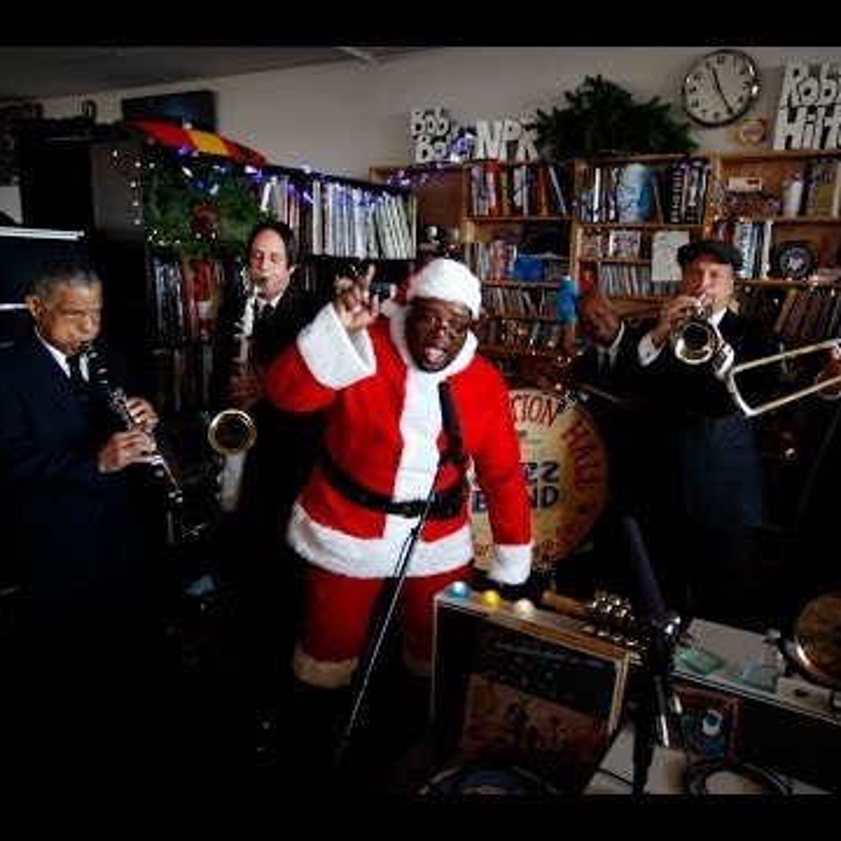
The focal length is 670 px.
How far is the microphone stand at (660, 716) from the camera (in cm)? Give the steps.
Edges: (655, 622), (643, 794)
Physical span parallel to the image plane ≈ 26.6 cm
Apparent span = √((655 - 643)² + (794 - 622)²) = 172 px
Depth = focal length · physical span / apparent span = 670 · 26.6 / 172 = 103.6 cm
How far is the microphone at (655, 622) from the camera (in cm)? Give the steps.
Edges: (634, 516), (651, 747)
Physical span parallel to the image plane ≈ 34.7 cm
Apparent span = √((651 - 634)² + (747 - 516)²) = 232 px
Depth = focal length · physical span / apparent span = 670 · 34.7 / 232 = 100.2 cm
